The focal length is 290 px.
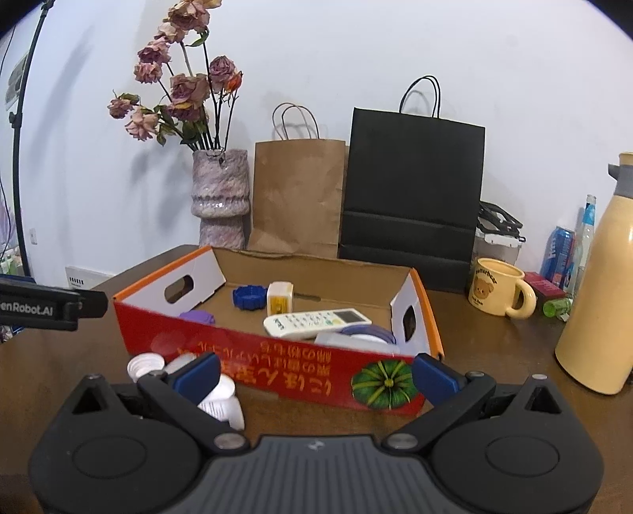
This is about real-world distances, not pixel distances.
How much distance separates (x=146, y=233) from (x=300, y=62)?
64.6 cm

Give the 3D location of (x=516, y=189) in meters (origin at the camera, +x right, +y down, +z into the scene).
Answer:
(0.447, -0.216, 0.525)

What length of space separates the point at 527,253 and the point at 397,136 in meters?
0.42

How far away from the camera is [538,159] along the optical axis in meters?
0.48

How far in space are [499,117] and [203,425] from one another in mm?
716

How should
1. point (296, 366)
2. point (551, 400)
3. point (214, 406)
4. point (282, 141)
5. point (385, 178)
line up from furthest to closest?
point (282, 141) > point (385, 178) > point (296, 366) > point (214, 406) > point (551, 400)

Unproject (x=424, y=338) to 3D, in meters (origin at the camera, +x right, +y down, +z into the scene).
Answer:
(0.099, 0.049, 0.258)

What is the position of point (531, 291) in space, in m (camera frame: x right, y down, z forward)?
(0.344, 0.010, 0.382)

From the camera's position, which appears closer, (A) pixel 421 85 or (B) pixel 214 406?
(B) pixel 214 406

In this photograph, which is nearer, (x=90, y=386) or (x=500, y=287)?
(x=90, y=386)

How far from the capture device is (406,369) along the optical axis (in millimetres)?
217

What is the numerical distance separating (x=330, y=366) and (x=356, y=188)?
0.37 meters

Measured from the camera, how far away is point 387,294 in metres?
0.43

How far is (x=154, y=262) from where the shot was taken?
22.75 inches

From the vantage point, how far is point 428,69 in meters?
0.47

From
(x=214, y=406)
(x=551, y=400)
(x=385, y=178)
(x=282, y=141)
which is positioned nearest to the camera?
(x=551, y=400)

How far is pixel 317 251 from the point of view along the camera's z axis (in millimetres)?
592

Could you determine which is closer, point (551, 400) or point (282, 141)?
point (551, 400)

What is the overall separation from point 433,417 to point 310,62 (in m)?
0.70

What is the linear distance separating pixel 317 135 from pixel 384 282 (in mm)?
371

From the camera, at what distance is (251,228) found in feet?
2.23

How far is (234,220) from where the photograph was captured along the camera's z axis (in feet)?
2.01

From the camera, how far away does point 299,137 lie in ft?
1.95
